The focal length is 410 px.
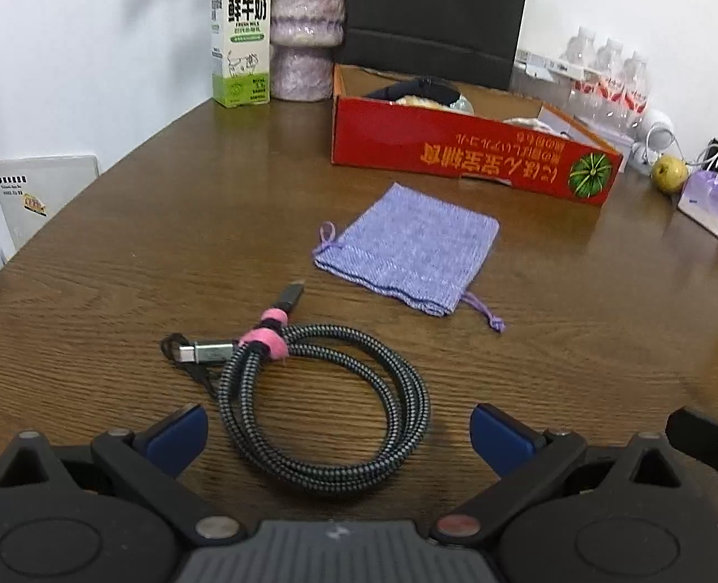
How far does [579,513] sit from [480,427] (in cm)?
7.9

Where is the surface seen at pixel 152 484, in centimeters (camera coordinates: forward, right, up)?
(6.7, -4.0, -3.8)

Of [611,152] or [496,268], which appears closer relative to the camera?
[496,268]

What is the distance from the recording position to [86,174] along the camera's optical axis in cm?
81.1

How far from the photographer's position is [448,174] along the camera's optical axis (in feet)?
1.349

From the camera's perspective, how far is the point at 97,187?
0.336 metres

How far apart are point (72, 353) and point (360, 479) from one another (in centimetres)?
16.7

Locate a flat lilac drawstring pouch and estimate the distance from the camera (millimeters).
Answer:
[410, 249], 288 millimeters

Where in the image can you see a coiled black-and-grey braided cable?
(335, 407)

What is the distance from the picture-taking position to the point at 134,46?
0.634 metres

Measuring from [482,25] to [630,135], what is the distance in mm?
375

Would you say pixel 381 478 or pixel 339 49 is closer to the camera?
pixel 381 478

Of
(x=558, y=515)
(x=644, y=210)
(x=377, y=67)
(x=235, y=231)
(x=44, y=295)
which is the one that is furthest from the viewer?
(x=377, y=67)

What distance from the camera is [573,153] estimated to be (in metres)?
0.390

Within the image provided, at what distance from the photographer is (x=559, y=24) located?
571mm

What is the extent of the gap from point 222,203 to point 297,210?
0.063 metres

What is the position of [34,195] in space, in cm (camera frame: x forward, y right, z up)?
(84.1, -87.4, 27.2)

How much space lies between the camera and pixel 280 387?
0.191 meters

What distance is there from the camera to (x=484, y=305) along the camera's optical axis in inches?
9.88
